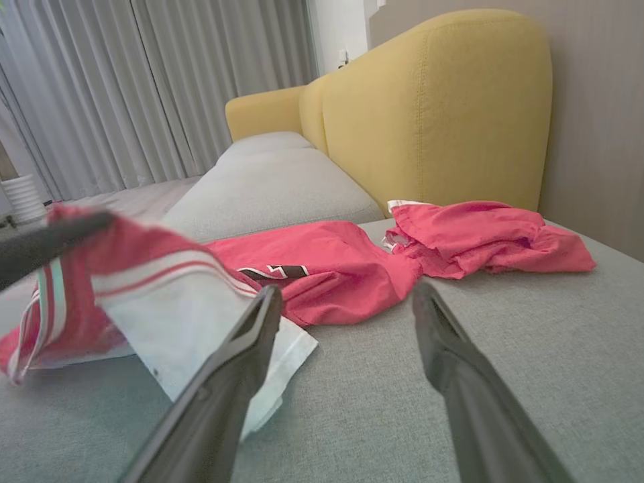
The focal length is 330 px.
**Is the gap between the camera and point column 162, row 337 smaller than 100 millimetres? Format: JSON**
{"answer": false}

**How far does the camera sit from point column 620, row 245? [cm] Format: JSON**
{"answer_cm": 55.2}

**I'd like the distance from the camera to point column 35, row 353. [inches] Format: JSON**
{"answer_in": 10.0}

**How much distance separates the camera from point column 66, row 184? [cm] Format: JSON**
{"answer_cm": 351.7}

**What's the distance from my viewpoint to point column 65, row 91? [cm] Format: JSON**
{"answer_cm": 324.5}

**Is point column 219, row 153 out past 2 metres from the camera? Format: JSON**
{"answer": true}

